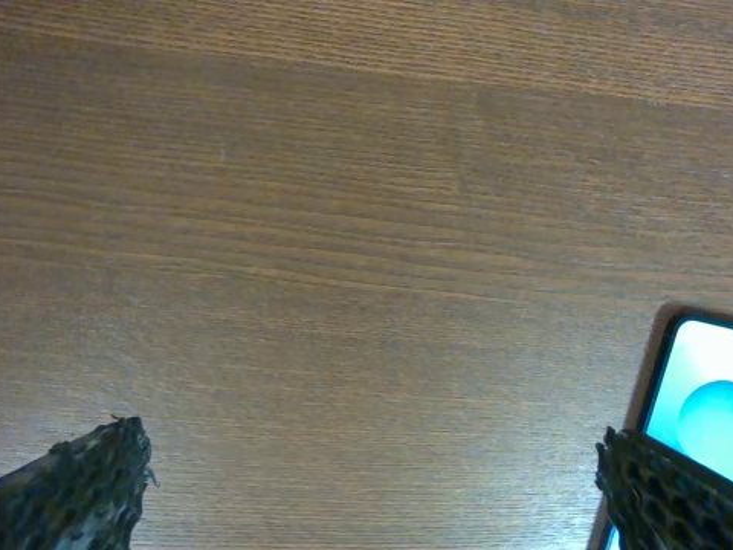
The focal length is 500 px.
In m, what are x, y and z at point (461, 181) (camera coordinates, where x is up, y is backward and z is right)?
(0.047, -0.245, 0.048)

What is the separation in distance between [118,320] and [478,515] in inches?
8.38

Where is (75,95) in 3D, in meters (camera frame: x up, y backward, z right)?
(0.085, -0.237, -0.137)

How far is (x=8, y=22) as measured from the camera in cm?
23.3

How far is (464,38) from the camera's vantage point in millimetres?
238

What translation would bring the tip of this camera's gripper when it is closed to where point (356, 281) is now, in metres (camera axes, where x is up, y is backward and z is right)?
(0.030, -0.154, -0.007)

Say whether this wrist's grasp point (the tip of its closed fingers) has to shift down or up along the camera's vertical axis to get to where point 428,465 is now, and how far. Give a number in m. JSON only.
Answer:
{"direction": "down", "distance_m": 0.066}

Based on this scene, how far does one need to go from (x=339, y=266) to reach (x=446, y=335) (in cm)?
6.5

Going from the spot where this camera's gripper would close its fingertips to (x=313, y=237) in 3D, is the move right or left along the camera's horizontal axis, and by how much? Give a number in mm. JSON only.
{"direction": "left", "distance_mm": 28}

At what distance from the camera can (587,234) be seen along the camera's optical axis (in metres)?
0.249

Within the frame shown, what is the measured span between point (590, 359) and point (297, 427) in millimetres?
157

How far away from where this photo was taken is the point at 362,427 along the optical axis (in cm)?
25.7

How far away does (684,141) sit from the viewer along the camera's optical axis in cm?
24.5

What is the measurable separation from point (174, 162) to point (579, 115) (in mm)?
200

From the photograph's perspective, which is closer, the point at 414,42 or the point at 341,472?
the point at 414,42

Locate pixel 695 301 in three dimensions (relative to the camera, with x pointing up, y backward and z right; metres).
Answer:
(-0.014, -0.254, 0.174)

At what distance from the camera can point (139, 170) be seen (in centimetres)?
24.1

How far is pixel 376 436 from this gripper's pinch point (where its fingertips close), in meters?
0.170

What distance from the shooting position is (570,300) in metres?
0.253

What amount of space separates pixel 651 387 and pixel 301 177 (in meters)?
0.213

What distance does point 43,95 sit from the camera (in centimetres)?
23.7

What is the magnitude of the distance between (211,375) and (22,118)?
151 mm

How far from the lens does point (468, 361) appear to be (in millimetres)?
255

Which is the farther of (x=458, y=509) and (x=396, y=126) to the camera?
(x=458, y=509)
